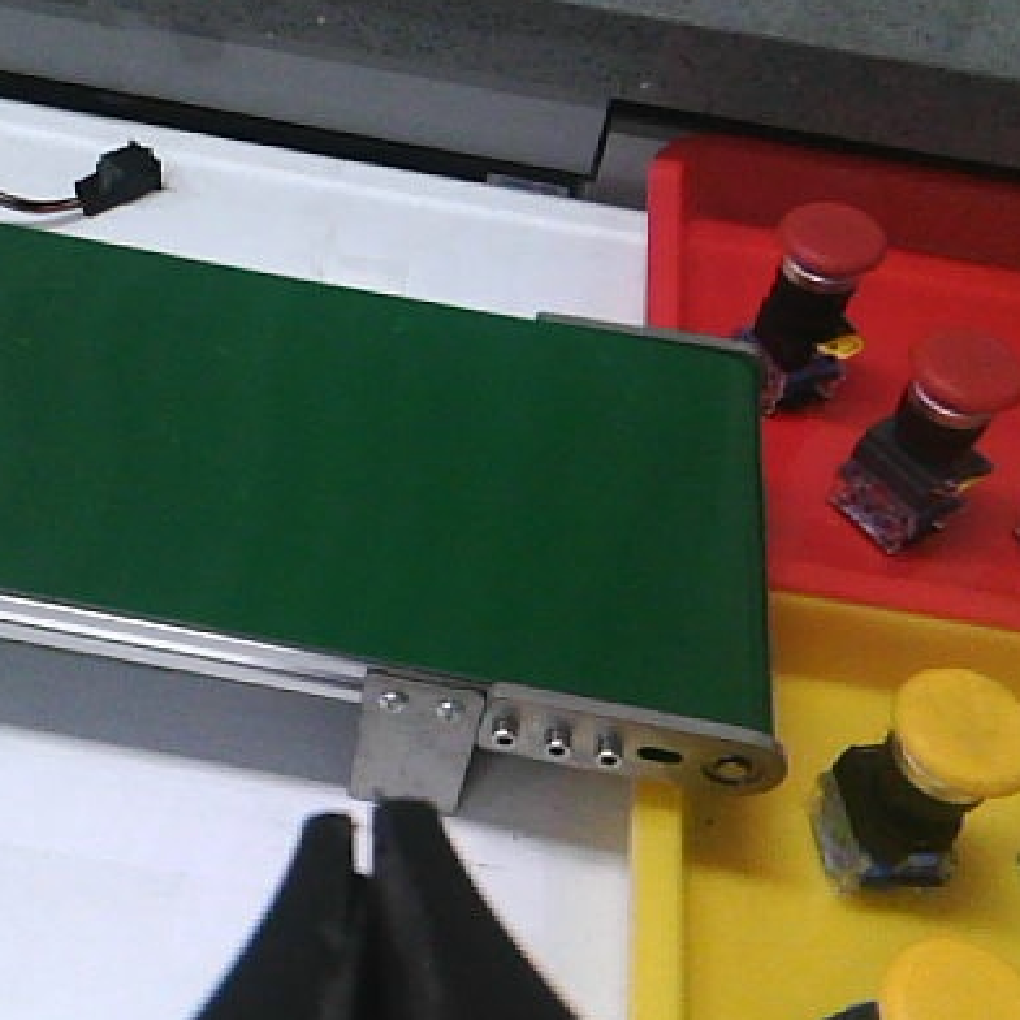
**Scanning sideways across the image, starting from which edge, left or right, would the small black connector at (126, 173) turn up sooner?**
left

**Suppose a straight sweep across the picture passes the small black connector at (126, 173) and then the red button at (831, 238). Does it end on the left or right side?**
right

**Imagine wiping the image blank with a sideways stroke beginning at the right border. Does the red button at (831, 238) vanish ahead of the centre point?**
yes

